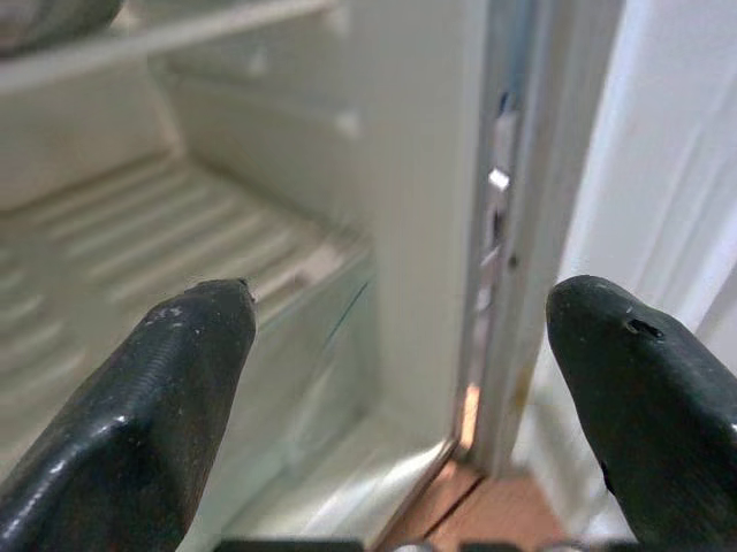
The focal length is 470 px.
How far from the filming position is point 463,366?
0.408m

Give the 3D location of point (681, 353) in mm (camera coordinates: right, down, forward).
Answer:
(44, 11, 66)

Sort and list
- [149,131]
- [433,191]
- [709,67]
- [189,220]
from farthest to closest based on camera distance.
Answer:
[149,131]
[189,220]
[433,191]
[709,67]

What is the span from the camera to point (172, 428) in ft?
0.208

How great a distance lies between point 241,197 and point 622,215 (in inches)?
11.23

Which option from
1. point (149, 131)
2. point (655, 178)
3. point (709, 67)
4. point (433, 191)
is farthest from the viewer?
point (149, 131)

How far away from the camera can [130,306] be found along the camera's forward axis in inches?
11.70

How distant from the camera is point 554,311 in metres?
0.098

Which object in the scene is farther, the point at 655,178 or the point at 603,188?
the point at 603,188

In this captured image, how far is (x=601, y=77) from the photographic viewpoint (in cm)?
21.7

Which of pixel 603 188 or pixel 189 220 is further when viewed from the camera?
pixel 189 220

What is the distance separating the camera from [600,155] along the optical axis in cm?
23.6

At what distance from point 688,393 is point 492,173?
241mm

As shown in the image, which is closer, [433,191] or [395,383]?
[433,191]

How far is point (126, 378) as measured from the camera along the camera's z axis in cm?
6.1

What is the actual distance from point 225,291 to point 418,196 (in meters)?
0.251

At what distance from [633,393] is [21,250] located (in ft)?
1.309

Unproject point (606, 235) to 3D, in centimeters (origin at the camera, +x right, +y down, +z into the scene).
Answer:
(12.4, -2.1, 24.7)

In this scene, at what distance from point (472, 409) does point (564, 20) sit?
13.12 inches

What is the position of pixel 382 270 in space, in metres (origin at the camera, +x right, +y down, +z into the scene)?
(0.009, -0.004, 0.395)

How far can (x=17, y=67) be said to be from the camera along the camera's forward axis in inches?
6.89

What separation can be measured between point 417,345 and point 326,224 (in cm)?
13.9

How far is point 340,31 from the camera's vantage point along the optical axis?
28.6 centimetres
